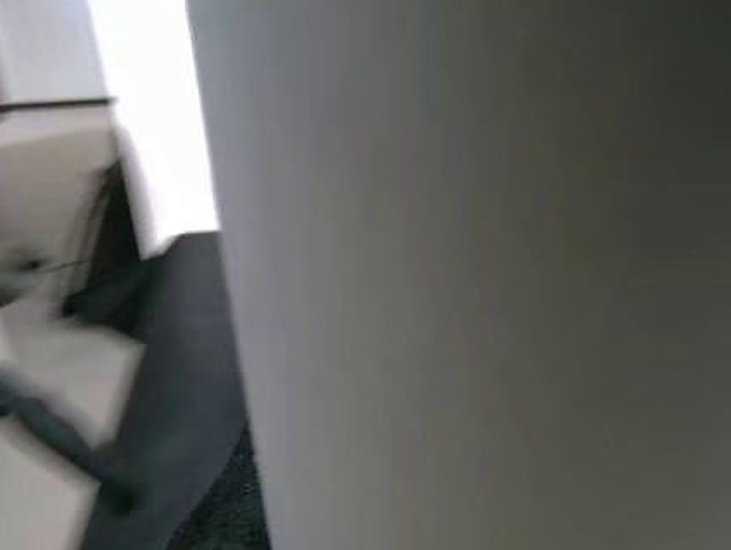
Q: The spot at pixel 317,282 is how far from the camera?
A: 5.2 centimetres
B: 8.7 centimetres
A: A
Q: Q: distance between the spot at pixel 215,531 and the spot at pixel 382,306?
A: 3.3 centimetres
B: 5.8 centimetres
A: A
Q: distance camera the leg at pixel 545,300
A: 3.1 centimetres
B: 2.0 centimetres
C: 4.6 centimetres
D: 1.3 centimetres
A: C
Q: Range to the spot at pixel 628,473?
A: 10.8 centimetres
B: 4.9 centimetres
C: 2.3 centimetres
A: B
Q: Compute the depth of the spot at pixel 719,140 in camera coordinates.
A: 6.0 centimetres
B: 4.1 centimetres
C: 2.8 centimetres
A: B
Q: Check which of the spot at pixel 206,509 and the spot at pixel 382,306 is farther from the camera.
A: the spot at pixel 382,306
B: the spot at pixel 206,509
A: B
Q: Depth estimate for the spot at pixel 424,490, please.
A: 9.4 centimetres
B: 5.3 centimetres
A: B
